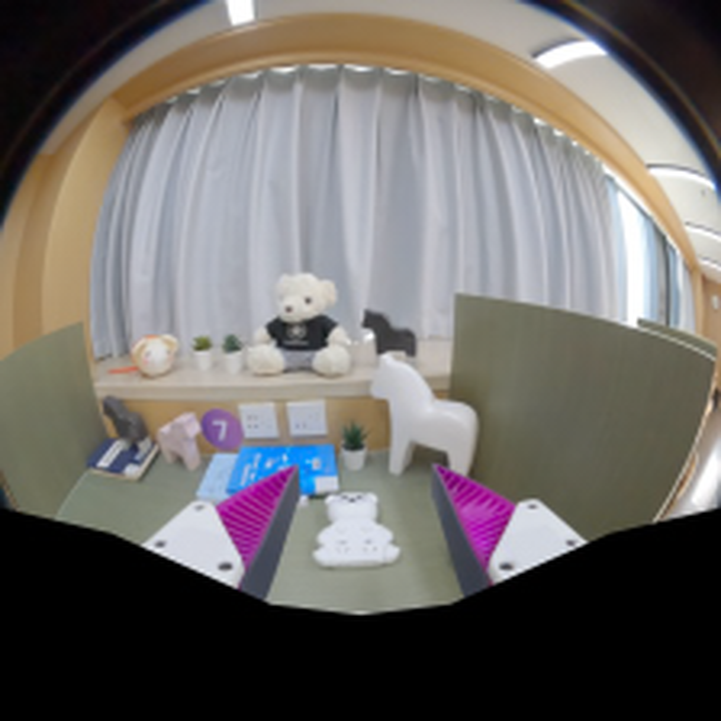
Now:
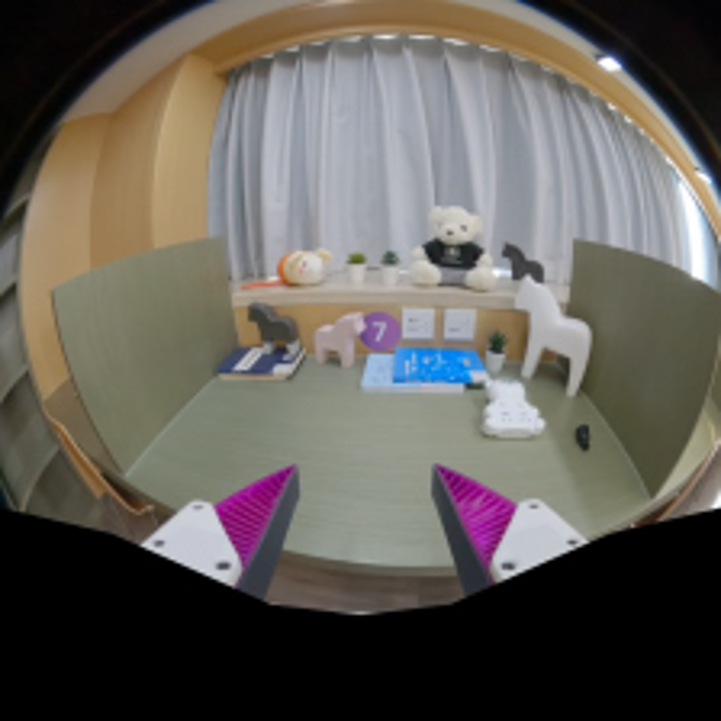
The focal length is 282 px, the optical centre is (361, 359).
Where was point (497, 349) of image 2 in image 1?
[354, 445]
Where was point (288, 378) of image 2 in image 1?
[139, 479]
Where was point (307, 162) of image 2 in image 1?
[173, 227]
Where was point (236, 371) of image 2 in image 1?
[99, 467]
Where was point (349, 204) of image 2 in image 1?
[215, 272]
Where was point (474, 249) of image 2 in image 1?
[325, 324]
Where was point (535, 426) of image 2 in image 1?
[384, 555]
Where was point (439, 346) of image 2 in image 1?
[288, 442]
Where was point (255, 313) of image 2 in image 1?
[107, 408]
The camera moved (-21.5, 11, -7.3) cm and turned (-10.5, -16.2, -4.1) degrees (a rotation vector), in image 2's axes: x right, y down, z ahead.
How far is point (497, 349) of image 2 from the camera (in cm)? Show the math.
In image 1: (354, 445)
Lens distortion: too large to triangulate
Estimated depth ≈ 69.6 cm
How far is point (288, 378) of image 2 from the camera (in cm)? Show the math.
In image 1: (139, 479)
Lens distortion: too large to triangulate
Estimated depth ≈ 73.2 cm
